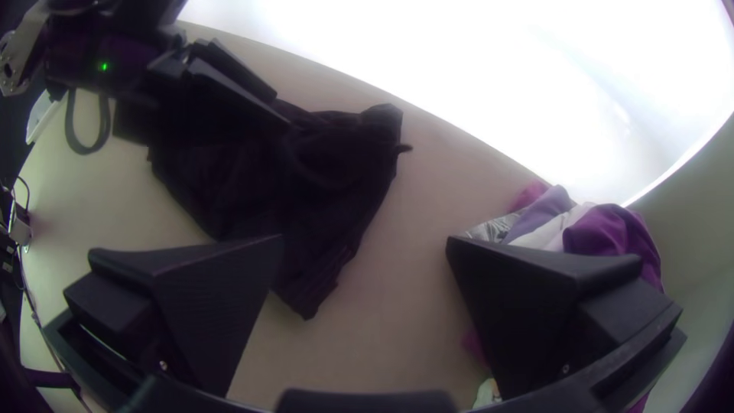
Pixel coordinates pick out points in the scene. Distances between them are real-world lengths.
How distant is the spot at column 431, row 278 from the spot at column 566, row 258?
=> 9.9 inches
How far does the spot at column 309, row 17 lie from the point of view of this shot?
=> 24.7 inches
depth from camera for the spot at column 452, row 19
=> 18.8 inches
Give me the depth of the spot at column 407, row 209.
=> 12.7 inches
how far away is the spot at column 225, row 66 from the camera in this shot
=> 7.1 inches
What distance separates the spot at column 248, row 63 from the camera?
=> 16.4 inches
Work out how far the spot at column 407, row 209 is from the spot at column 248, row 63.
=> 14.8 inches
